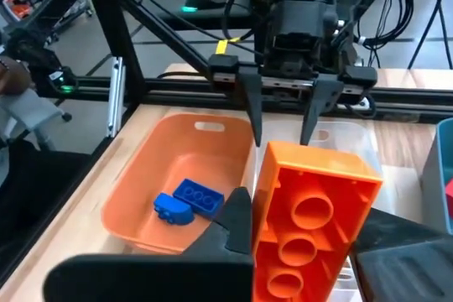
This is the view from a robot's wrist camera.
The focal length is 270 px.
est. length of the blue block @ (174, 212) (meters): 0.056
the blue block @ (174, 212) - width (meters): 0.031
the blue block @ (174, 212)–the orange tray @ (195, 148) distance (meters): 0.132
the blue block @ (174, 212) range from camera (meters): 0.344
